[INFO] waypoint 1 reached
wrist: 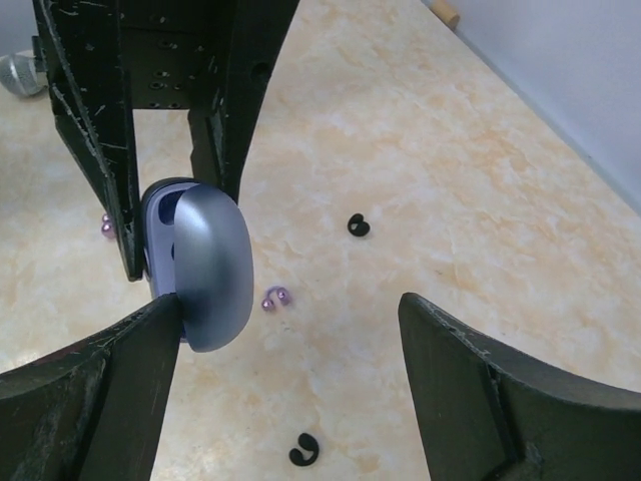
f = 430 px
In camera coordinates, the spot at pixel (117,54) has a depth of 13 cm.
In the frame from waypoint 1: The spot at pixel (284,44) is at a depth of 64 cm.
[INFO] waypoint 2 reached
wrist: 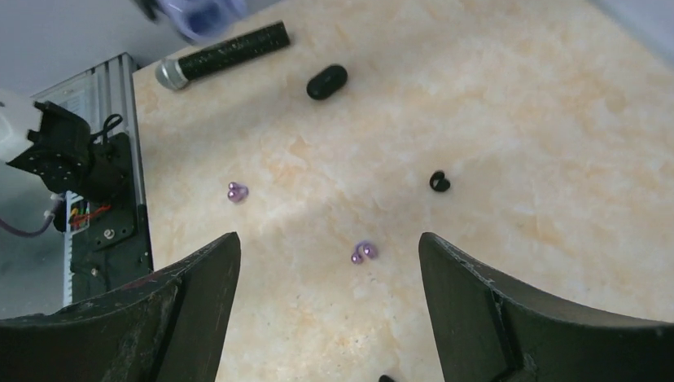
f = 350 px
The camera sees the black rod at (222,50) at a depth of 58 cm.
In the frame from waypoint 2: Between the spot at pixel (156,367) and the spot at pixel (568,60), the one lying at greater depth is the spot at pixel (568,60).
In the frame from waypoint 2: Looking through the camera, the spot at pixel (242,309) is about 42 cm away.
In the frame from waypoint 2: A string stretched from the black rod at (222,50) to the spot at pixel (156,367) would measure 59 cm.
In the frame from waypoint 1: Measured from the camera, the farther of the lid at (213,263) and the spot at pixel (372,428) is the spot at pixel (372,428).
